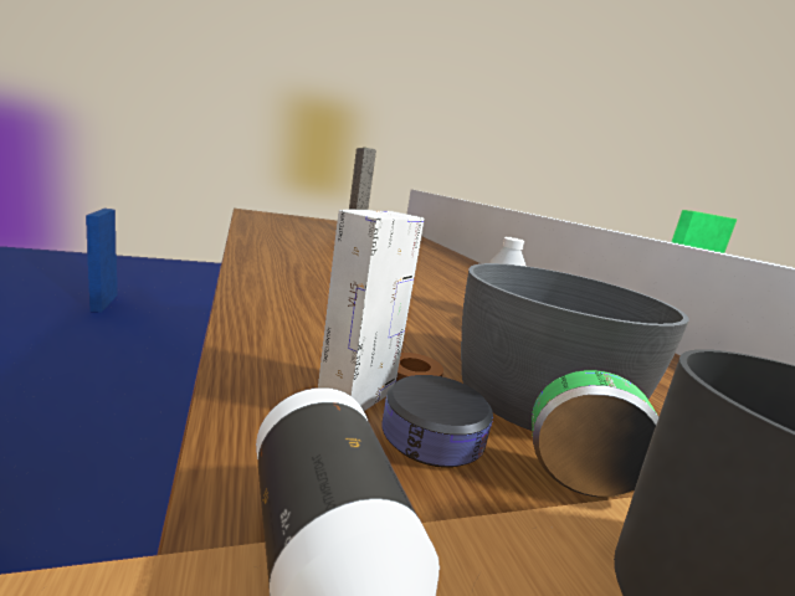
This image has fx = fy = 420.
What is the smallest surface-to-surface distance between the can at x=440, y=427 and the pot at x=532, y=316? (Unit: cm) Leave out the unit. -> 3.0
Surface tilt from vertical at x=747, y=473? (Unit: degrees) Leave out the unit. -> 1
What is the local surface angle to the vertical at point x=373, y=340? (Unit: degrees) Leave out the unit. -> 0
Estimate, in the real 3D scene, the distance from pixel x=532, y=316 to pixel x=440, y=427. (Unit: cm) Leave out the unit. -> 11.9
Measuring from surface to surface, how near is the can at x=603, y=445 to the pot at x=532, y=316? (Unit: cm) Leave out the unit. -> 2.3
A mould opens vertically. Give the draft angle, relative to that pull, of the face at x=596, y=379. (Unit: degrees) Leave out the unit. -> 77
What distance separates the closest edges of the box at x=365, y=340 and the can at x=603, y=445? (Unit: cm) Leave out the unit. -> 12.6
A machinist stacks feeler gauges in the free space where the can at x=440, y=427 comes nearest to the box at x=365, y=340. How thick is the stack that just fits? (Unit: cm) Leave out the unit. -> 1.8
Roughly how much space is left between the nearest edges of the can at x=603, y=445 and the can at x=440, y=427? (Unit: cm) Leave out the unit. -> 2.9
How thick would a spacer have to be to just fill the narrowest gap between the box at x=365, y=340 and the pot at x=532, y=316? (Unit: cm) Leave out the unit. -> 6.3
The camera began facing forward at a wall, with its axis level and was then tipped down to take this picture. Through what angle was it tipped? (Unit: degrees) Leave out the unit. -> 16
